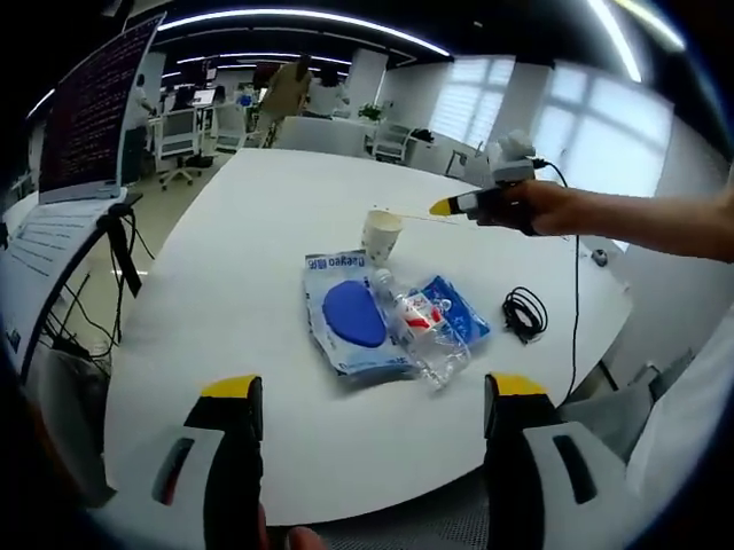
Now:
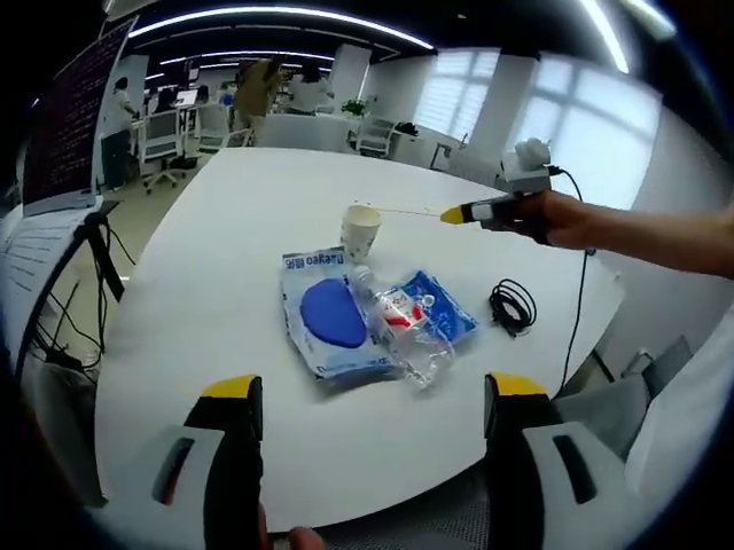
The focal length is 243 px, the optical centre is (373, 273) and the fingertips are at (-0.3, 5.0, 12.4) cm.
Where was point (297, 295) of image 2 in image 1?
[320, 294]
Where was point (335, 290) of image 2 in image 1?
[356, 291]
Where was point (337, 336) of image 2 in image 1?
[358, 335]
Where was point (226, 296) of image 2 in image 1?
[247, 293]
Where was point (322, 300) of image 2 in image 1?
[344, 301]
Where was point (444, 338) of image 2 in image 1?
[460, 341]
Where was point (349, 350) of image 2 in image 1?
[368, 349]
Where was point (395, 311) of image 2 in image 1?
[416, 313]
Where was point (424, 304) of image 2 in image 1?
[442, 307]
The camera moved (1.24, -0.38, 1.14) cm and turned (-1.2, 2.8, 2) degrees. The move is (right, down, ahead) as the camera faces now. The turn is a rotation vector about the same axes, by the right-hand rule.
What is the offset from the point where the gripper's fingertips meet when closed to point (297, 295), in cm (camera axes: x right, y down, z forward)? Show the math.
Same point in image 1: (320, 294)
Lens distortion: too large to triangulate
Depth by eye ≈ 30.8 cm
Right of the camera ≈ -10.1 cm
Down from the camera ≈ 2.9 cm
Offset = (right, down, depth) - fingertips = (-10.1, 2.9, 30.8) - (-0.3, 5.0, 12.4) = (-9.8, -2.1, 18.4) cm
Between the fingers? no
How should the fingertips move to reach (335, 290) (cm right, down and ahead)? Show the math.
Same point in image 1: (356, 291)
Lens distortion: small
Without the rotation = (356, 291) rotated by (1.2, -2.8, -2) degrees = (345, 287)
Disparity in x = 345 - 335 = 10 px
Pixels from centre = 345 - 373 = -28 px
Depth = (focal length × move right - pixels from centre × move ahead) / disparity = (243 × 1.24 - (-28) × 1.14) / 10 = (301.32 - (-31.92)) / 10 = 333.24 / 10 = 33.3 cm
Right of the camera = (x - centre x) × depth / focal length = (335 - 373) × 33.3 / 243 = -5.2 cm
Down from the camera = (y - centre y) × depth / focal length = (290 - 273) × 33.3 / 243 = 2.3 cm
Offset = (right, down, depth) - fingertips = (-5.2, 2.3, 33.3) - (-0.3, 5.0, 12.4) = (-4.9, -2.7, 20.9) cm
Between the fingers? no
